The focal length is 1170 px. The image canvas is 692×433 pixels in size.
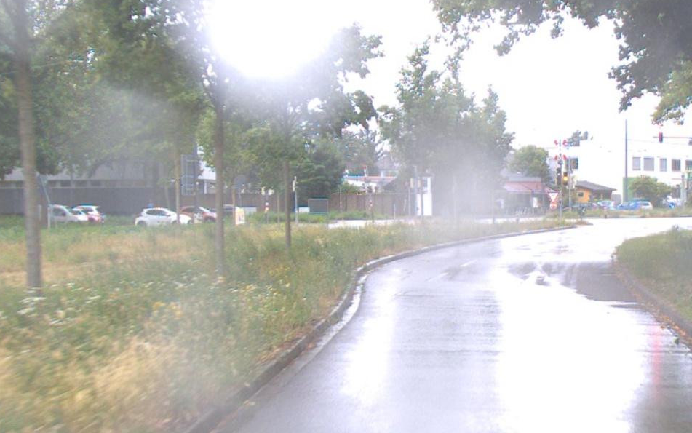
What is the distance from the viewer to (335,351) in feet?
39.8

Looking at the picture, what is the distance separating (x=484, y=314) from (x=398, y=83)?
27.9 metres

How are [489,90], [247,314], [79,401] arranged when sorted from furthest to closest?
1. [489,90]
2. [247,314]
3. [79,401]

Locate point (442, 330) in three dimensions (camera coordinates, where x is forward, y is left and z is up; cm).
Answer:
(1425, -118, -132)

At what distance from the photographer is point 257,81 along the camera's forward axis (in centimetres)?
1811

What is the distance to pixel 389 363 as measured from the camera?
11.2 metres

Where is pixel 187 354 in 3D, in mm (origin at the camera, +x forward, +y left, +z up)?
(8078, 1063, -881)

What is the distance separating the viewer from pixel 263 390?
958 cm

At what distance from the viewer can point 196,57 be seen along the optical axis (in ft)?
54.0

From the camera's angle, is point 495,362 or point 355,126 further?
point 355,126

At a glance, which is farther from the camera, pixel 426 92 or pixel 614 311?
pixel 426 92

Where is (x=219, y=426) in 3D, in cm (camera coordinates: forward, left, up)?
(804, 84, -135)

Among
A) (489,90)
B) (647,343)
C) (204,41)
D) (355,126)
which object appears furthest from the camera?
(489,90)

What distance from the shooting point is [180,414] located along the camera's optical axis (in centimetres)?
765

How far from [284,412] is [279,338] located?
111 inches

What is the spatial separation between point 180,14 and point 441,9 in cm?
1375

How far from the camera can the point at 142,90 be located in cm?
1795

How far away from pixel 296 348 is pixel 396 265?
16.8 meters

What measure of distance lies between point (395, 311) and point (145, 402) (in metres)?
10.2

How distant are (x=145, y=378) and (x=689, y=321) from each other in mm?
9385

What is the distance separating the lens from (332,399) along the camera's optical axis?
9109 mm

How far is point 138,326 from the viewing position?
10.4 m

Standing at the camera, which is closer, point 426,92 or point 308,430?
point 308,430
